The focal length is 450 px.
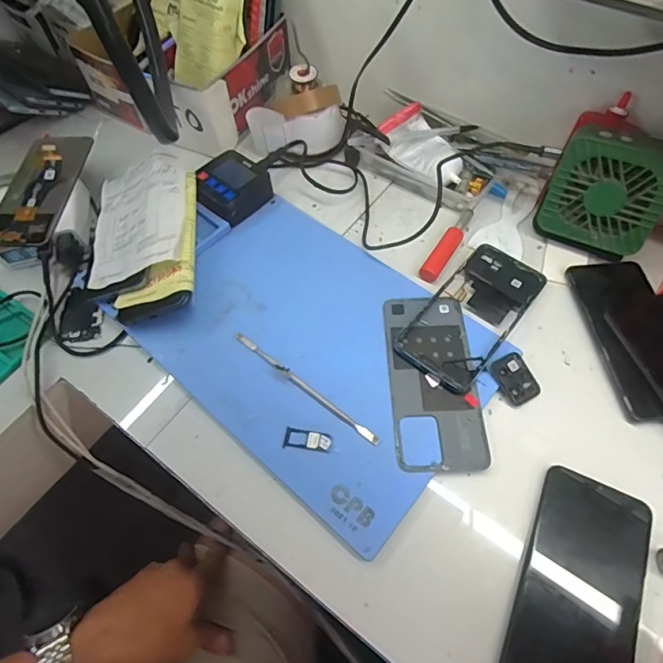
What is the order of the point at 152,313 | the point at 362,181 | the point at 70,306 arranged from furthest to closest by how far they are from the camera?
the point at 362,181, the point at 70,306, the point at 152,313

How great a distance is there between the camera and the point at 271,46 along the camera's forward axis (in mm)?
543

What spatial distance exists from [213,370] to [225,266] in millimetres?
113

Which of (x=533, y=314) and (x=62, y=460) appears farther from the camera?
(x=62, y=460)

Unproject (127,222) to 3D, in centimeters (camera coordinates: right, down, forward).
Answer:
(-20.3, -10.9, 44.9)

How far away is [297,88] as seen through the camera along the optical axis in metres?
0.50

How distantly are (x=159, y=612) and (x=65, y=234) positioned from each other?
36.8 cm

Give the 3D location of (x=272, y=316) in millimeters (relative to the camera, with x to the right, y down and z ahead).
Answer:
(-56, -15, 437)

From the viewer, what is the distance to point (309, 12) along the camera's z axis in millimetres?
534

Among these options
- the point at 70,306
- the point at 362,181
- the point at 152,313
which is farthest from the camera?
the point at 362,181

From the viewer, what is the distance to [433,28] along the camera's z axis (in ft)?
1.58

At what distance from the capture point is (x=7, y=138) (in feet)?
1.98

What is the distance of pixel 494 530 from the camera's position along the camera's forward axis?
0.34 meters

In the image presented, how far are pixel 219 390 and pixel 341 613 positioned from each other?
0.638ft

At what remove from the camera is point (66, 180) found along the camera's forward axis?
1.590ft

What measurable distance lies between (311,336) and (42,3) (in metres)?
0.50

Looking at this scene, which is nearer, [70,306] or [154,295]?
[154,295]

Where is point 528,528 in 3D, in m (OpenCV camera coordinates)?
(0.145, 0.144, 0.336)

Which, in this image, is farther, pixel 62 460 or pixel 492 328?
pixel 62 460

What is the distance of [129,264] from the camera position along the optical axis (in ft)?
1.39

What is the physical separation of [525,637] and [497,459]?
116mm

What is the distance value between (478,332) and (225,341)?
0.766ft

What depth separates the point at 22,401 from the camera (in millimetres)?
405
